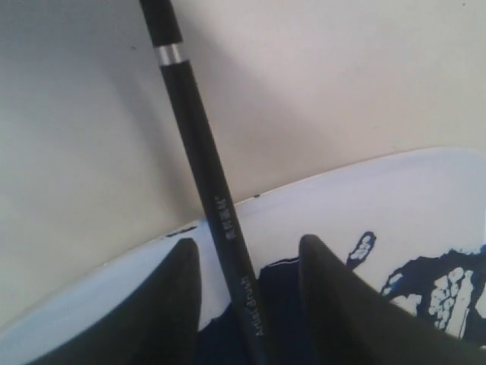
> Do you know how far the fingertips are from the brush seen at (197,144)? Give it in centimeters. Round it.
4 centimetres.
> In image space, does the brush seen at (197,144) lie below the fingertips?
No.
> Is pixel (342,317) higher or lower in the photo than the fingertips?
Lower.
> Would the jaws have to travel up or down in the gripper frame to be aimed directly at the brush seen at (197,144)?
Up.
